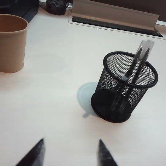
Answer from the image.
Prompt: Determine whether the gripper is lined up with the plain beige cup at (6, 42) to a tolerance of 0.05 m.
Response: Nope

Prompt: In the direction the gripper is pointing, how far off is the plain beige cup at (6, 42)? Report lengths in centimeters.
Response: Around 20.5 cm

